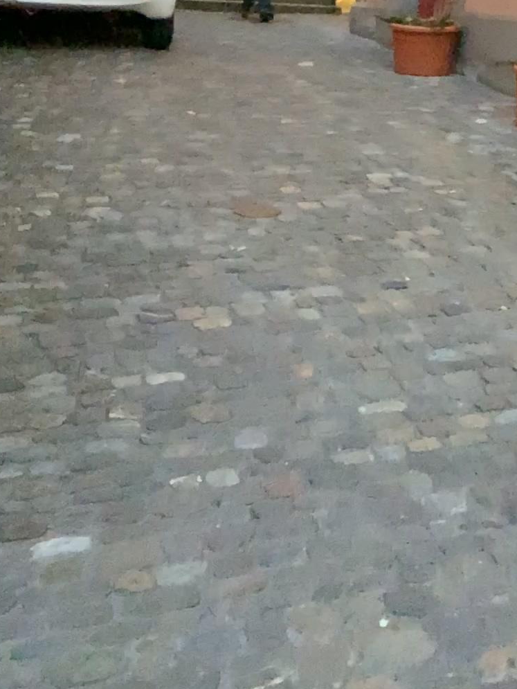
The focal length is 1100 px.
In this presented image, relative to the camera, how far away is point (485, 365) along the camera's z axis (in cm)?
307

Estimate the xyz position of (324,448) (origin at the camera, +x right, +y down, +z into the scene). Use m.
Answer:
(0.16, 0.24, 2.64)

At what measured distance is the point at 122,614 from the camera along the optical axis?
206 cm

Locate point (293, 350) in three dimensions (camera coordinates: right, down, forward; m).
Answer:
(0.10, 0.01, 3.16)

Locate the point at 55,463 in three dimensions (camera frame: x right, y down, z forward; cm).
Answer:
(-46, 26, 257)

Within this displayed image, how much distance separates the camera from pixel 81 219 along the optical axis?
419 cm

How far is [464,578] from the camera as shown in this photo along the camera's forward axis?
215cm

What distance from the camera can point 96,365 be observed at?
304 cm

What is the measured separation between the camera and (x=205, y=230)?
4.13m

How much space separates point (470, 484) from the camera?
2.48m

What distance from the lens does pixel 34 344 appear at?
3158mm

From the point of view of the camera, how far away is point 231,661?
6.37 feet
